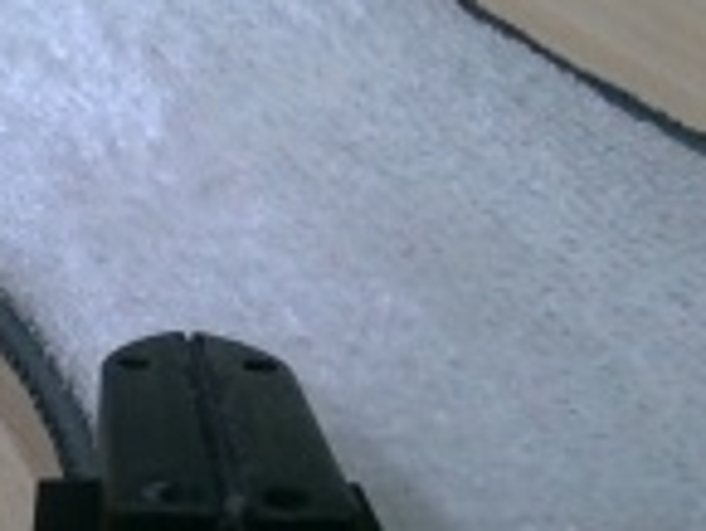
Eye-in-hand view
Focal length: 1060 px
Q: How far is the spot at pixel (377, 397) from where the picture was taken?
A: 13.3 cm
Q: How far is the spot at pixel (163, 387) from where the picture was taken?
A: 9.3 cm
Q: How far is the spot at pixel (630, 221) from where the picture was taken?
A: 15.0 cm
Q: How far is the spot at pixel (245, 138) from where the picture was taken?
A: 15.2 cm
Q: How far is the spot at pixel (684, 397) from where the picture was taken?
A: 13.5 cm
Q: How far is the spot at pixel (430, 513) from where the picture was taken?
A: 12.5 cm
